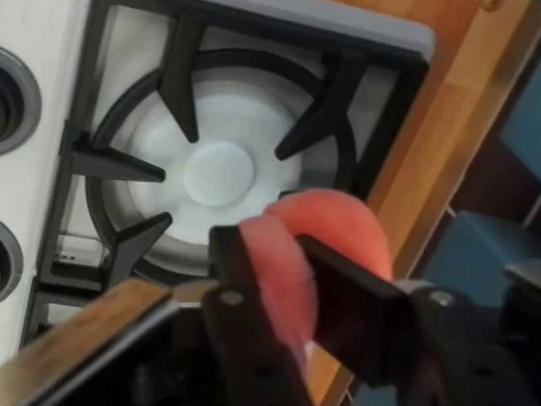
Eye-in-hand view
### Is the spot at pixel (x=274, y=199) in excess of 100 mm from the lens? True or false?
true

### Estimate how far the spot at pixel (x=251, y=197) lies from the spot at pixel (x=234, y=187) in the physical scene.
roughly 10 mm

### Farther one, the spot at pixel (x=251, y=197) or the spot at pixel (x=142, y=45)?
the spot at pixel (x=251, y=197)

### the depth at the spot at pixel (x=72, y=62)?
roughly 248 mm

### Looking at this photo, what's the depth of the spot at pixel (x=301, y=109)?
roughly 275 mm

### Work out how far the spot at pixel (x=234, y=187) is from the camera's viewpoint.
roughly 288 mm

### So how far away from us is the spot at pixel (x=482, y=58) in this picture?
roughly 293 mm

